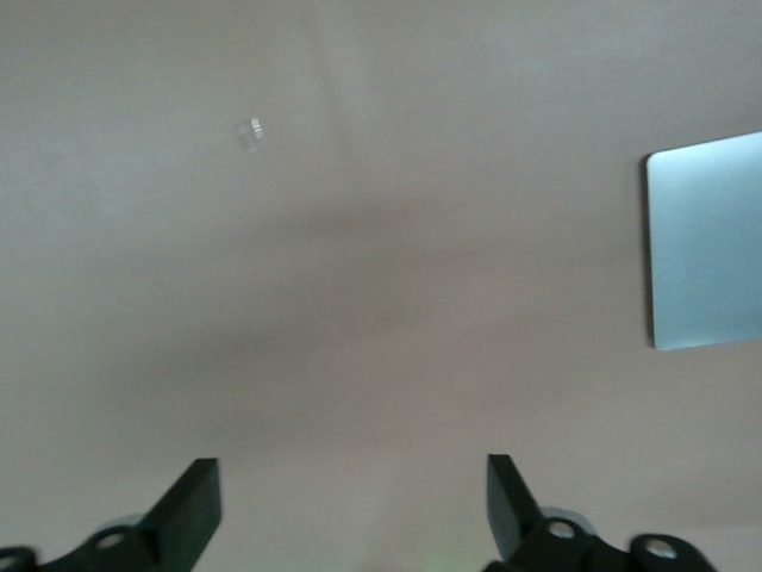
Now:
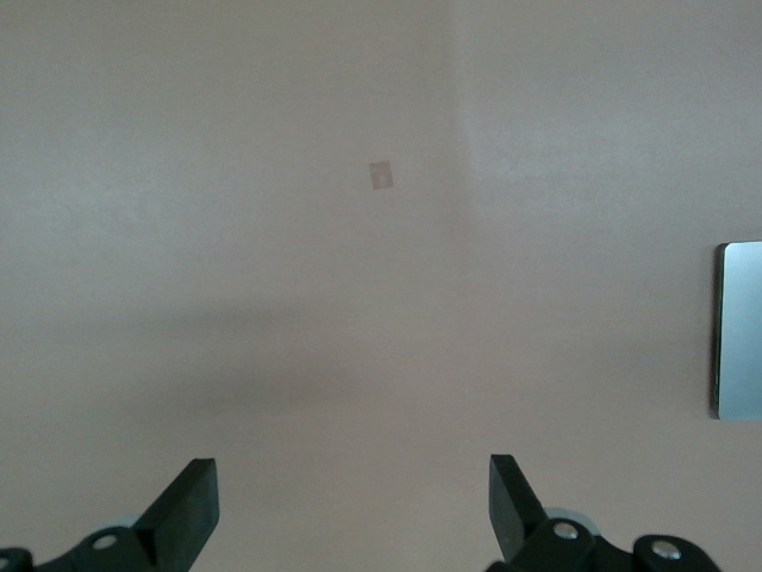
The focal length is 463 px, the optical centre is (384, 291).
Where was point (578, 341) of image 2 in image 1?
[491, 283]
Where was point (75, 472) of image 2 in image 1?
[52, 449]
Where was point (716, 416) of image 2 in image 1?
[652, 345]
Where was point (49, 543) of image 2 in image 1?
[51, 506]
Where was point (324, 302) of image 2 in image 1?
[224, 274]
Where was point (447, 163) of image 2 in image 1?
[316, 109]
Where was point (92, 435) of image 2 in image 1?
[55, 418]
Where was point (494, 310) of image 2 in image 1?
[396, 261]
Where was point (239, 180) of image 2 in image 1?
[111, 163]
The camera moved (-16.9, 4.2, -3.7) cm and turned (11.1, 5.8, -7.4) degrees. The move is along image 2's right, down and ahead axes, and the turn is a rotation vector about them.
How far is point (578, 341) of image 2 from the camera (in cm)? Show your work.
Same point in image 1: (491, 283)
Lens distortion: small
Corrected for the turn = (491, 283) rotated by (-11.1, -5.8, 7.4) degrees = (438, 384)
Shift in x = 438 - 578 = -140 px
Pixels from centre = 438 - 384 = 54 px
Depth = (focal length · move right - pixels from centre · move ahead) / shift = (463 · (-16.9) - 54 · (-3.7)) / (-140) = (-7824.7 - (-199.8)) / (-140) = -7624.9 / (-140) = 54.5 cm
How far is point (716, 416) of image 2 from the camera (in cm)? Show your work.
Same point in image 1: (652, 345)
Lens distortion: small
Corrected for the turn = (652, 345) rotated by (-11.1, -5.8, 7.4) degrees = (589, 465)
Shift in x = 589 - 716 = -127 px
Pixels from centre = 589 - 384 = 205 px
Depth = (focal length · move right - pixels from centre · move ahead) / shift = (463 · (-16.9) - 205 · (-3.7)) / (-127) = (-7824.7 - (-758.5)) / (-127) = -7066.2 / (-127) = 55.6 cm
